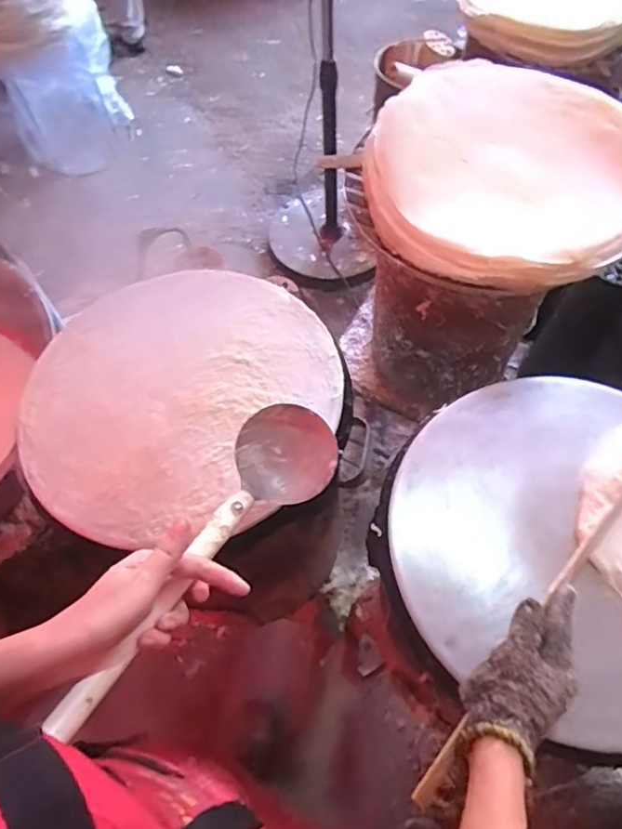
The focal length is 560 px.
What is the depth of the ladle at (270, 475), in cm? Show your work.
Opposite edges: (295, 405), (67, 744)
Actual span ≈ 33.5 cm
Apparent span = √((295 - 67)² + (744 - 405)²) = 409 px
Depth = focal length × actual span / apparent span = 560 × 33.5 / 409 = 45.9 cm
